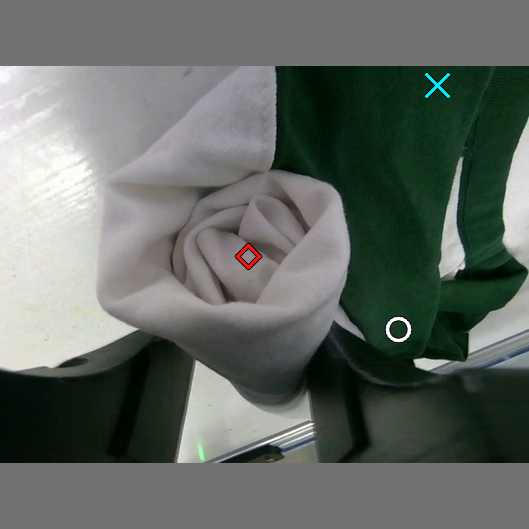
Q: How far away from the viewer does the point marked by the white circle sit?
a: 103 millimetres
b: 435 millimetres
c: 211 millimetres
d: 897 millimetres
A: c
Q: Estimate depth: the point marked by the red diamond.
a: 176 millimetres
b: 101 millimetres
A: b
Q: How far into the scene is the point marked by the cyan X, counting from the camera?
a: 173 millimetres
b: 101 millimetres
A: b
